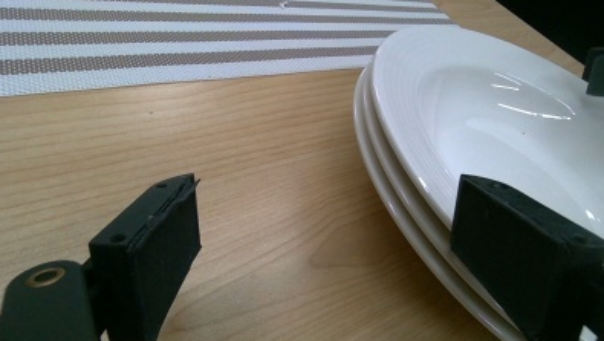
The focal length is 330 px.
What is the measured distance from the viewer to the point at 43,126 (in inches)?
5.55

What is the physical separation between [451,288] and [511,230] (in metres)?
0.048

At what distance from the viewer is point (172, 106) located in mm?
171

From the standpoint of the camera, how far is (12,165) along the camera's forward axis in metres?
0.127

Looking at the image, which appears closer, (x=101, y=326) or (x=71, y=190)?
(x=101, y=326)

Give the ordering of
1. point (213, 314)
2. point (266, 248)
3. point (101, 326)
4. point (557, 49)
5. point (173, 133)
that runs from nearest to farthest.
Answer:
point (101, 326), point (213, 314), point (266, 248), point (173, 133), point (557, 49)

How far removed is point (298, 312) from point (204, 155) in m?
0.083

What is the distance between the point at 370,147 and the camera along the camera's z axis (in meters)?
0.139

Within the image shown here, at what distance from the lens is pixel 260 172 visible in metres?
0.163

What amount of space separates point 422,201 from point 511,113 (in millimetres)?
142

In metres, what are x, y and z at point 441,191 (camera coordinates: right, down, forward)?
(0.050, 0.008, 0.120)

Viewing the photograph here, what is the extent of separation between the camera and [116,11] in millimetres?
203

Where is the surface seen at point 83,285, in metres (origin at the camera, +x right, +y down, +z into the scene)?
(-0.038, 0.020, 0.057)

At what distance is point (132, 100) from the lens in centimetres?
16.5

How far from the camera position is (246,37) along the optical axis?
0.230 meters

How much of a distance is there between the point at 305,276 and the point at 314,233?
0.021m

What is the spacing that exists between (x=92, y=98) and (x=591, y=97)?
0.293 m

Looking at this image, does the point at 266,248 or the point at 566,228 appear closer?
the point at 566,228

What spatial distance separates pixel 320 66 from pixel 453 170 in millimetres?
116

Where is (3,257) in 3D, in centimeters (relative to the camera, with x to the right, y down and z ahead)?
(-9.9, 2.9, 10.8)

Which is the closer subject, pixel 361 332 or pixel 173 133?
pixel 361 332

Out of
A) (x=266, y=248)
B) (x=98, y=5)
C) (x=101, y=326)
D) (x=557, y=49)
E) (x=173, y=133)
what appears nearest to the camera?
(x=101, y=326)

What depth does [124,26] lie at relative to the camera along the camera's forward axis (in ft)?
0.645
